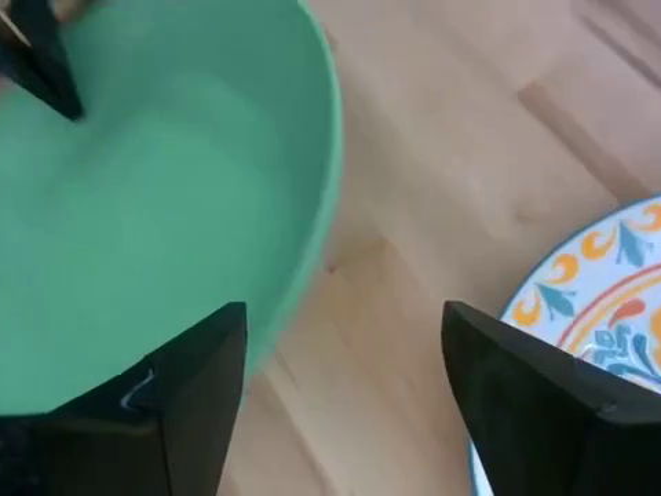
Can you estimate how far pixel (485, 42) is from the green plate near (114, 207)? It comes to 215 mm.
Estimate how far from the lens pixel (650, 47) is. Depth: 196 mm.
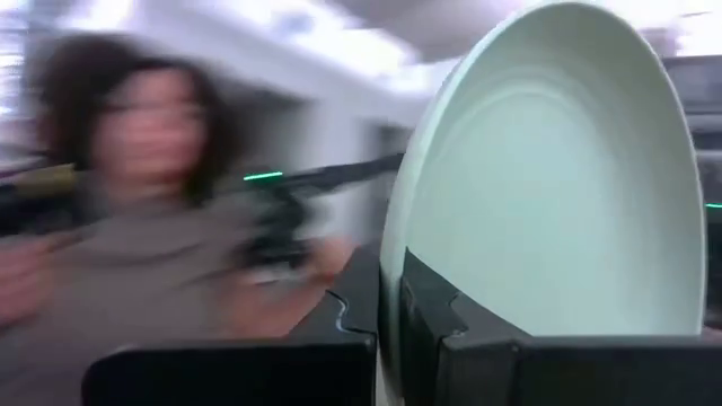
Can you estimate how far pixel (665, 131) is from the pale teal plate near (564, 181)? It comes to 59 mm.
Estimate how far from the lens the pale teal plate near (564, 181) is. Depth: 165 mm.
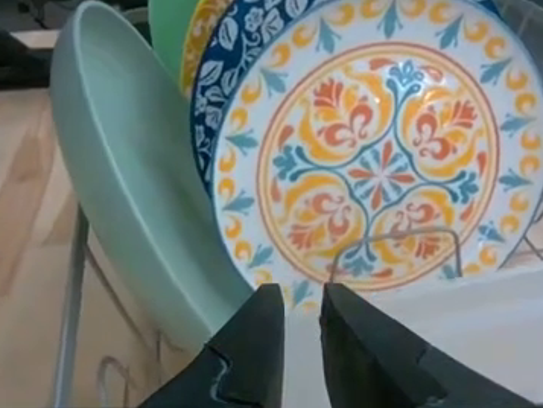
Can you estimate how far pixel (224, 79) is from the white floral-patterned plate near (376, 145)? It comes to 97 mm.
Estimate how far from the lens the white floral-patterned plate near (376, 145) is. Depth: 286 mm.
